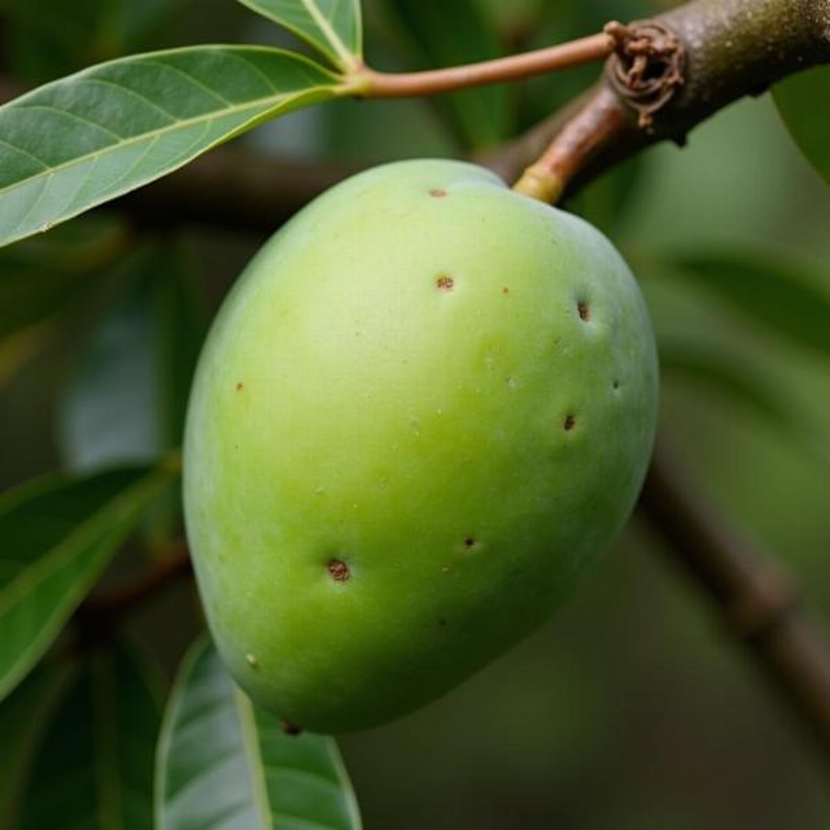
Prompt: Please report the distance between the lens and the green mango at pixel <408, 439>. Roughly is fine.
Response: About 35 centimeters.

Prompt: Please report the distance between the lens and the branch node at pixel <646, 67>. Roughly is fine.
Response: About 39 centimeters.

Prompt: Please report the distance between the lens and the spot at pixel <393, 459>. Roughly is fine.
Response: About 35 centimeters.

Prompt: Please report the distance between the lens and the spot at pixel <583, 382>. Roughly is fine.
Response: About 36 centimeters.

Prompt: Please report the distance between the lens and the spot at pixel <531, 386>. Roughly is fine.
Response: About 35 centimeters.

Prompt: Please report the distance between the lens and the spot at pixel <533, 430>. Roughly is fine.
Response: About 35 centimeters.

